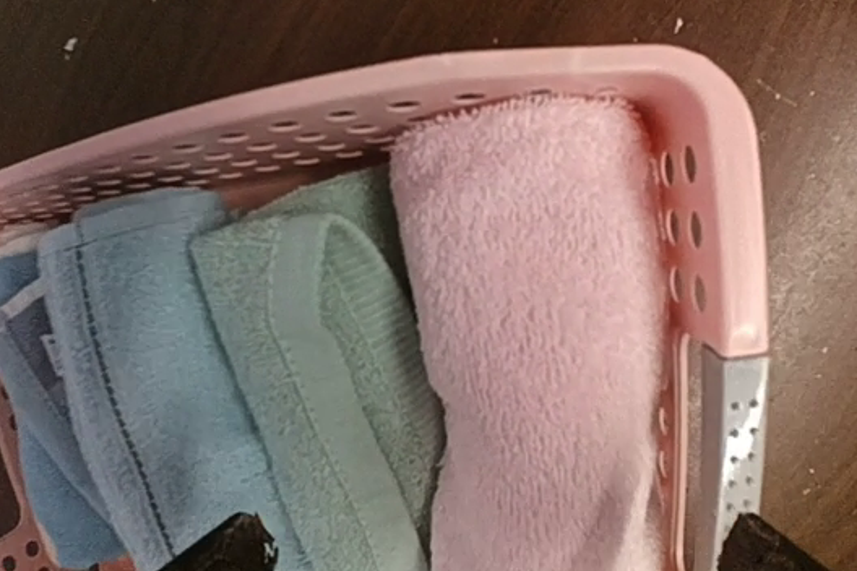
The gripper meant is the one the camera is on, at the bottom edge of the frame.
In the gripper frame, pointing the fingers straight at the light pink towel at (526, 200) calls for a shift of 7 millimeters right and 53 millimeters up.
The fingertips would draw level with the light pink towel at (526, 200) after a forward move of 50 millimeters.
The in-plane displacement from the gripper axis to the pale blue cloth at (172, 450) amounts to 98 millimeters left and 21 millimeters down.
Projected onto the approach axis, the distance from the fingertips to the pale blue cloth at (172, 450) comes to 43 millimeters.
